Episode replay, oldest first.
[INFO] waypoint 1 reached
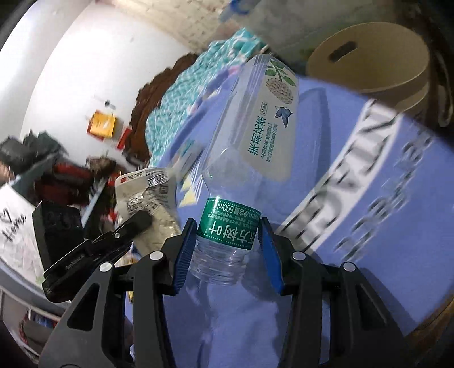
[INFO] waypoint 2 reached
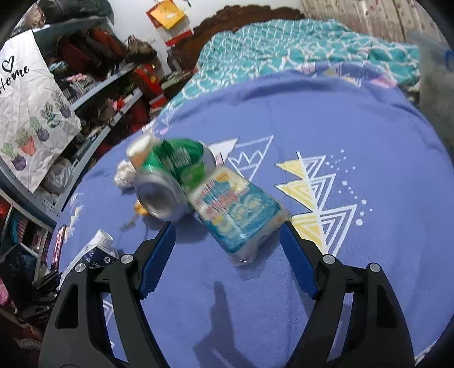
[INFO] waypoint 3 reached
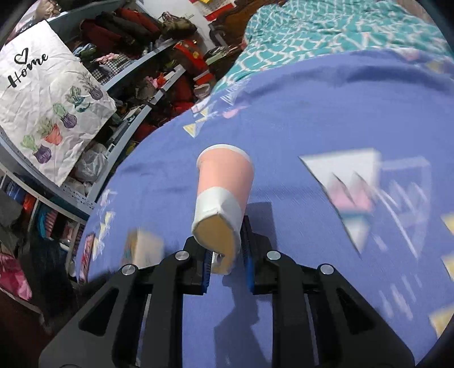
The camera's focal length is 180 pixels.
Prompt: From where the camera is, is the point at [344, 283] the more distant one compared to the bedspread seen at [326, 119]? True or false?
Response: false

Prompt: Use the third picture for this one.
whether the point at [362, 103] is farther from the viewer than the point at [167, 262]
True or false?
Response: true

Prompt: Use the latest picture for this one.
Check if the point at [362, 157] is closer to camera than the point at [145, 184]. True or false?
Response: true

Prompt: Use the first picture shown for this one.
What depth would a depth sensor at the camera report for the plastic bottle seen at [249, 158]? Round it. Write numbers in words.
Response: twelve centimetres

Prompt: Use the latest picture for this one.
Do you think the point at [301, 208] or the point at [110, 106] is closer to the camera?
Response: the point at [301, 208]

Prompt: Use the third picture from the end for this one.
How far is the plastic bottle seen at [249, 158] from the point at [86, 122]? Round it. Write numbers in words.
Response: two hundred seventy-one centimetres

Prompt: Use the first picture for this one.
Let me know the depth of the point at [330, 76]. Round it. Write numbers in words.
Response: twenty-two centimetres

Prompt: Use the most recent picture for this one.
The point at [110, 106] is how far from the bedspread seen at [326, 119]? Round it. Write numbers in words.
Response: one hundred fourteen centimetres

